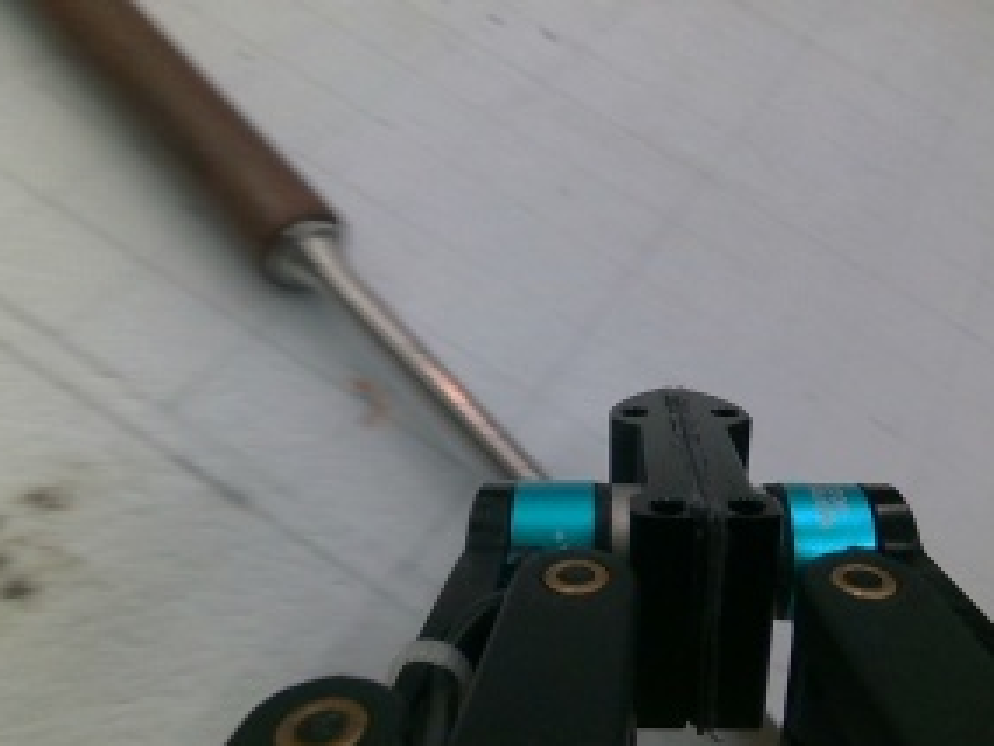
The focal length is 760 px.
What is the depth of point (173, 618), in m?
0.108
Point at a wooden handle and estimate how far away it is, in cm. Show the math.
Position in the image: (267, 197)
Endpoints: (158, 132), (211, 85)
Size in the image = sqrt((211 - 158)^2 + (132 - 85)^2) = 71 px
Real size ≈ 1.3 cm
Distance = focal length * real size / size in the image = 760 * 1.3 / 71 = 13.9 cm
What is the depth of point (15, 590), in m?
0.105
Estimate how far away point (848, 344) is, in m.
0.168
